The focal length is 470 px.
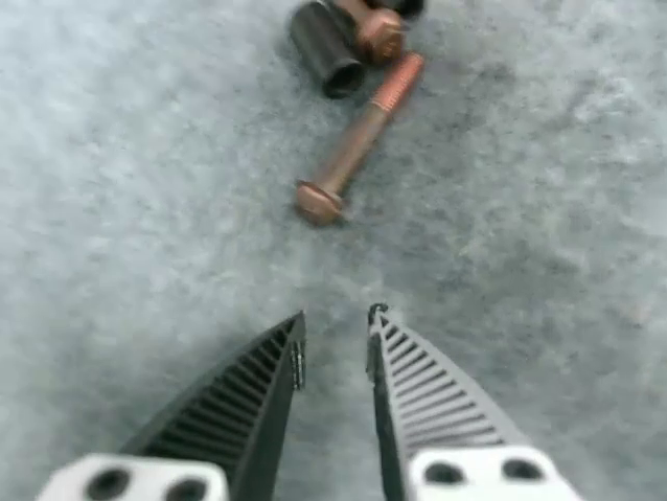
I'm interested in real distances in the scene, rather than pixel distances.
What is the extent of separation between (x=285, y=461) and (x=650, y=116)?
154mm

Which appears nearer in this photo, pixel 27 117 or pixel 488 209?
pixel 488 209

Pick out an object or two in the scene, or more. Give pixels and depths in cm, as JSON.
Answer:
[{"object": "loose bolt", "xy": [354, 141], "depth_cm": 16.4}, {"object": "carpet", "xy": [157, 208], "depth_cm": 18.1}]

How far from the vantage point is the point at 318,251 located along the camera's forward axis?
162 millimetres

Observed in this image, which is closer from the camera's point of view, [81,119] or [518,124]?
[518,124]

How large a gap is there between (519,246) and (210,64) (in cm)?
13.9

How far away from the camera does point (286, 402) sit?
110mm

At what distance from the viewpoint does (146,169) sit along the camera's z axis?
187 mm

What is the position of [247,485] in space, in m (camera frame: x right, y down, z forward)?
(-0.014, 0.039, 0.079)

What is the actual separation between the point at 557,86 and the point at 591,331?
0.263ft

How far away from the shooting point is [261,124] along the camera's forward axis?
18.1 cm

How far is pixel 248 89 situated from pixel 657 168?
14.3 cm

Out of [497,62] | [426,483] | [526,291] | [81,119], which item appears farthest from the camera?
[81,119]

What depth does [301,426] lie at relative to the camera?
14.8 centimetres

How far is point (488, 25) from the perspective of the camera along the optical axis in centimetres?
17.0

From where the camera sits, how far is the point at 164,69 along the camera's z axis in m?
0.198

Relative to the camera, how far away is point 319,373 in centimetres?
15.0

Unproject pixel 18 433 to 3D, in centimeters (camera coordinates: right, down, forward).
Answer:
(-11.4, 6.6, 17.1)
